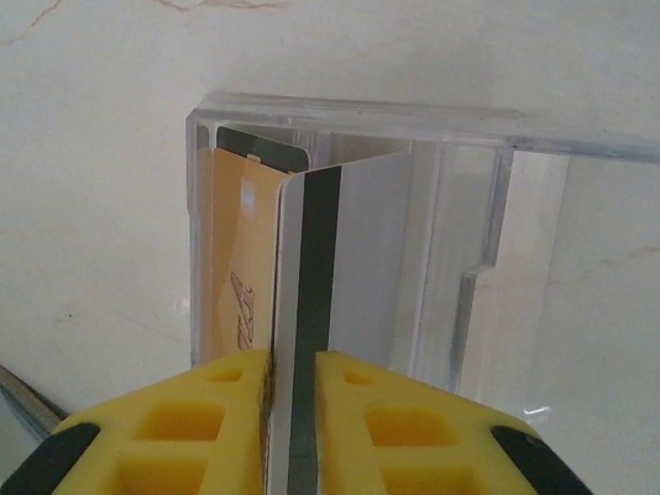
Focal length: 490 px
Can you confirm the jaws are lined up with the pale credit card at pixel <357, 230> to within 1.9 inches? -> Yep
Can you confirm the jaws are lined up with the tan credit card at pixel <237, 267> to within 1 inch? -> Yep
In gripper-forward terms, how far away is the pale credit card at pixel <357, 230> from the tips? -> 0.027 meters
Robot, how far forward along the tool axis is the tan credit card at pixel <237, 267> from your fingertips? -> 0.035 meters
